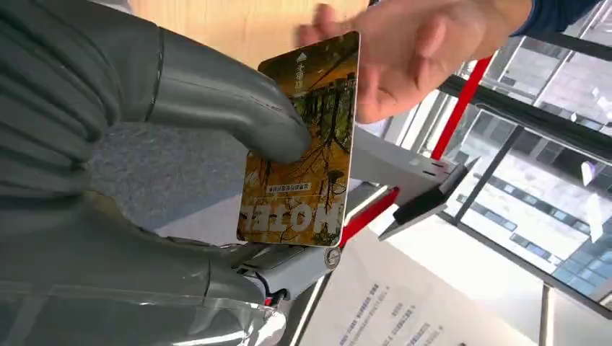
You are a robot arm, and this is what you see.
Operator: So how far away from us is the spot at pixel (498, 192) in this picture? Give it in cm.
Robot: Approximately 368.1 cm.
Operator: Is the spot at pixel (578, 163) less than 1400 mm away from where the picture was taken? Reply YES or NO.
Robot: NO
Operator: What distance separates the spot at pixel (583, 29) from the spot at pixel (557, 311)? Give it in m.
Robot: About 2.462 m, straight-line.
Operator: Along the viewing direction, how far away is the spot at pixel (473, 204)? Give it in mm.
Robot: Estimated at 3780 mm.
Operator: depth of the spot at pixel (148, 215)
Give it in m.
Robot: 1.498 m or so.
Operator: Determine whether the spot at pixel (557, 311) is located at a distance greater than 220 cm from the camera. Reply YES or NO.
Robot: YES
